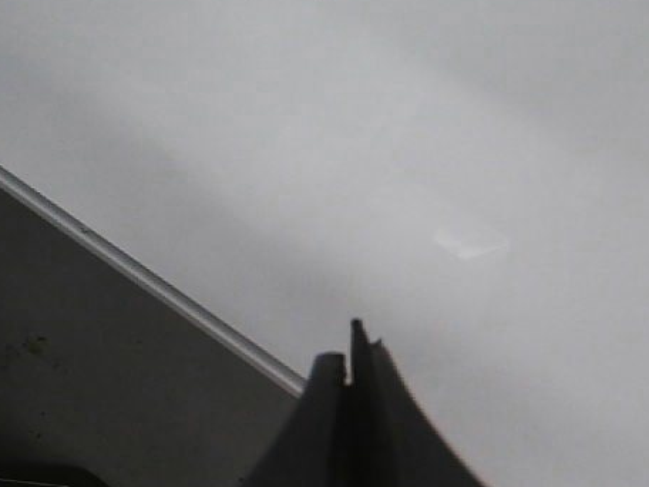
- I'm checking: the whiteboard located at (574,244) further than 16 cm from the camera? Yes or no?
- yes
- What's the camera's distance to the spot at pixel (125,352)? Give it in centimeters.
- 109.4 cm
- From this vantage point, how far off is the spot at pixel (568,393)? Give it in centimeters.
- 35.3 cm
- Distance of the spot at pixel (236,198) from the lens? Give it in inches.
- 16.1 in
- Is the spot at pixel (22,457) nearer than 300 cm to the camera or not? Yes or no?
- yes
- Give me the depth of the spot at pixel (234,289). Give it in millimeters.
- 449 mm
